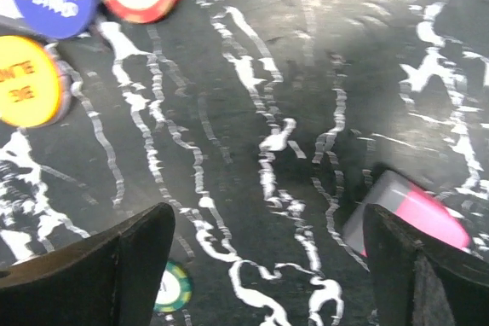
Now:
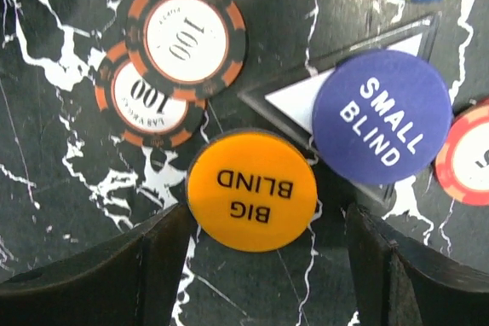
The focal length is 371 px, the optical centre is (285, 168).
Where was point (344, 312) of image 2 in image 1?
[140, 157]
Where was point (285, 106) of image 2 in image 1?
[2, 10]
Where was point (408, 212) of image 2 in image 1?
[128, 53]
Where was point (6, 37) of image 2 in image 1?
out of view
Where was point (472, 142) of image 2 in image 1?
out of view
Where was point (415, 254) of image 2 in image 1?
on the gripper
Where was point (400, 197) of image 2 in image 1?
[116, 43]
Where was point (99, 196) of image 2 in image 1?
out of view
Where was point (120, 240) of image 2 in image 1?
on the gripper
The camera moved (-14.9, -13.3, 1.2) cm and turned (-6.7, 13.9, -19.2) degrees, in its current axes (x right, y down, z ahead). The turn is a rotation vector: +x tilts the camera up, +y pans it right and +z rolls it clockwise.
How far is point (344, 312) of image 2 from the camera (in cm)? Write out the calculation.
Same point in image 1: (140, 157)
Lens distortion: small
With the camera's turn undone = (140, 157) rotated by (6.7, -13.9, 19.2) degrees = (43, 38)
Shift in x = 43 - 344 = -301 px
Pixels from centre = 43 - 285 = -242 px
Depth = (focal length * move right - pixels from centre * move ahead) / shift = (371 * (-14.9) - (-242) * 1.2) / (-301) = (-5527.9 - (-290.4)) / (-301) = -5237.5 / (-301) = 17.4 cm
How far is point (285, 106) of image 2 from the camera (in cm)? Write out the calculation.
Same point in image 1: (2, 10)
Lens distortion: small
With the camera's turn undone = (2, 10) rotated by (6.7, -13.9, 19.2) degrees = (-102, -229)
Shift in x = -102 - 285 = -387 px
Pixels from centre = -102 - 285 = -387 px
Depth = (focal length * move right - pixels from centre * move ahead) / shift = (371 * (-14.9) - (-387) * 1.2) / (-387) = (-5527.9 - (-464.4)) / (-387) = -5063.5 / (-387) = 13.1 cm
